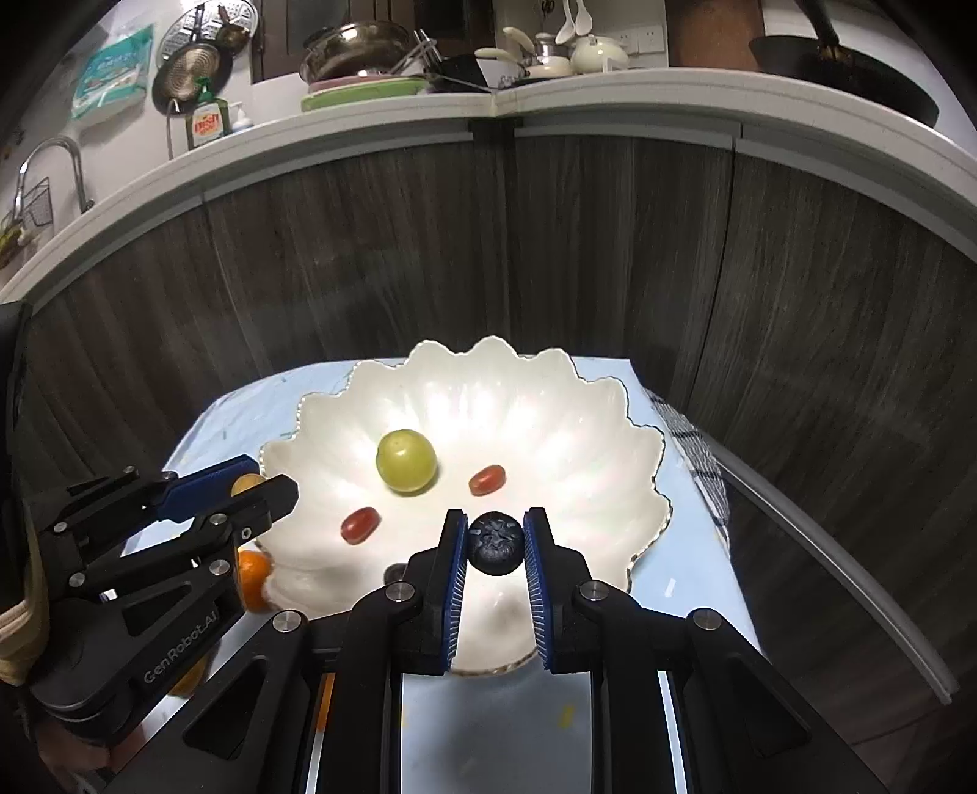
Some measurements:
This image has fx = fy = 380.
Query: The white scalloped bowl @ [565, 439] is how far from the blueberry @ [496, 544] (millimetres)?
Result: 208
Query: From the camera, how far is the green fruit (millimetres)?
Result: 270
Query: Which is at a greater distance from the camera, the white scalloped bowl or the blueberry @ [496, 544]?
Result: white scalloped bowl
